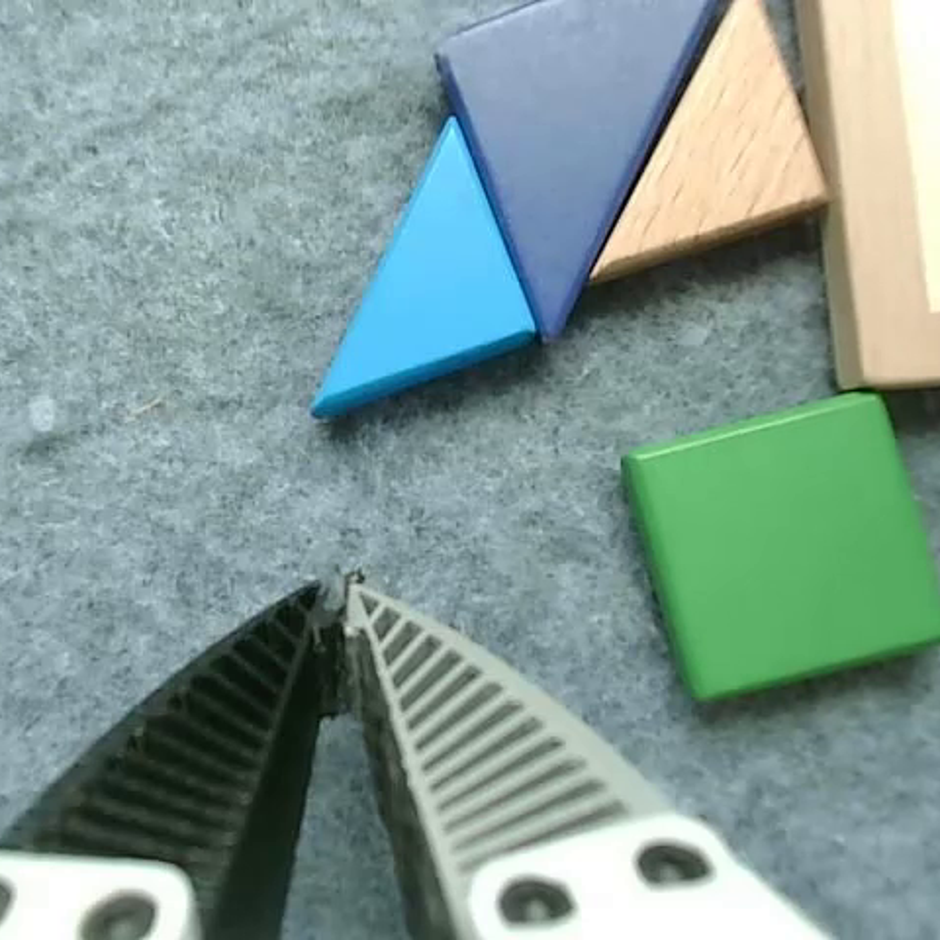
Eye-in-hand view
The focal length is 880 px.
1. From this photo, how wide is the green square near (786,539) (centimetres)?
3.6
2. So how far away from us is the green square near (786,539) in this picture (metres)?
0.118
